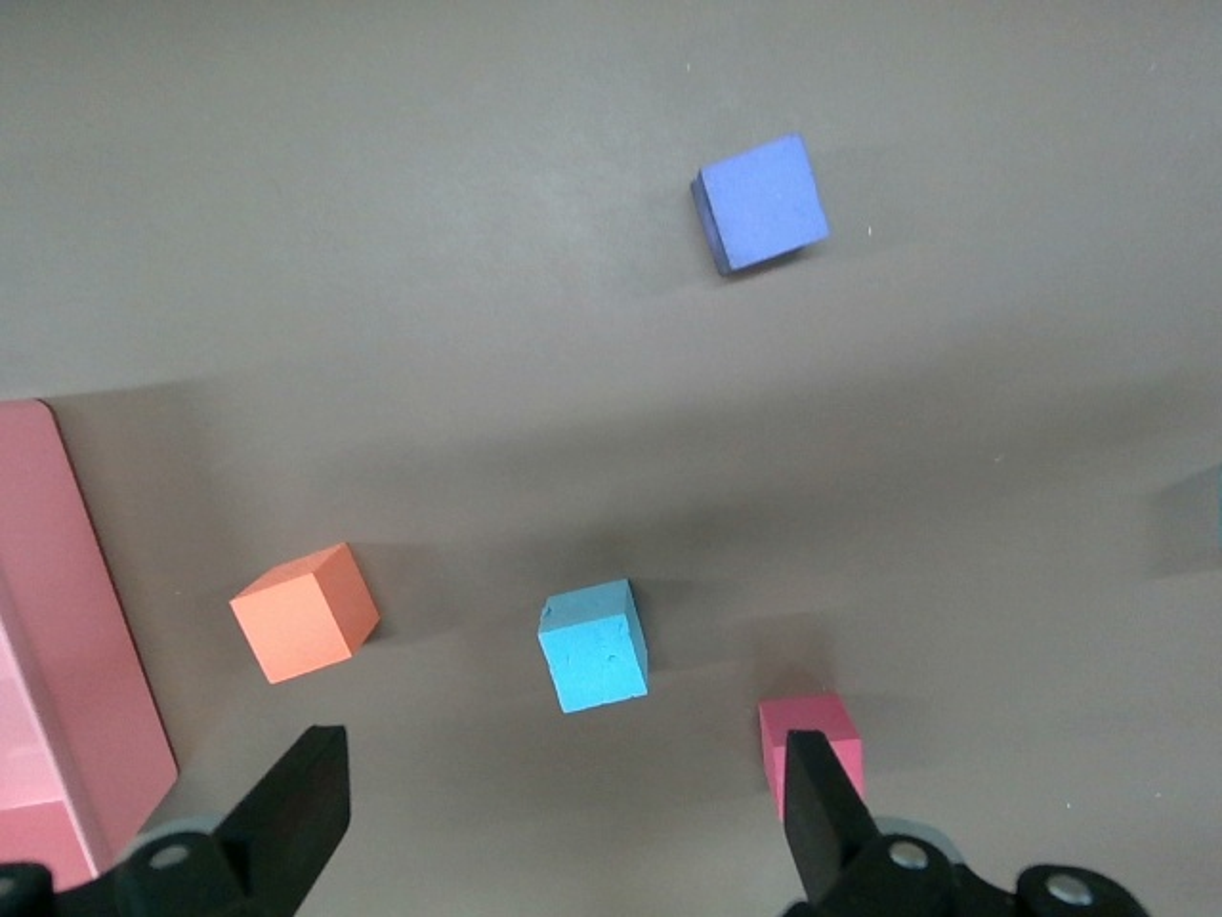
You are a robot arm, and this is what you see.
What would you say the width of the sky-blue block near (592,639) is?
A: 4.9 in B: 9.7 in C: 19.4 in D: 2.5 in
D

how far away is the orange cube near (308,612) from the camera in this shot
A: 18.5 in B: 4.8 in C: 9.4 in
A

Find the distance between the sky-blue block near (592,639) and the pink cube near (821,711).
A: 7.2 in B: 3.6 in
A

